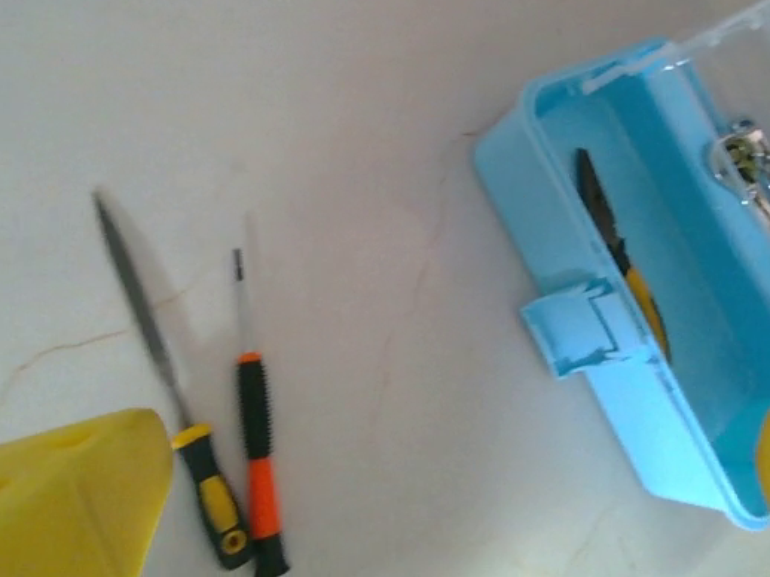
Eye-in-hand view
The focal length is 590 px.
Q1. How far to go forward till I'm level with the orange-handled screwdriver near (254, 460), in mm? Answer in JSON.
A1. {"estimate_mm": 116}

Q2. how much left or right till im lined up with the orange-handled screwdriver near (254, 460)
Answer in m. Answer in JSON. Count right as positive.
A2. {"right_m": -0.090}

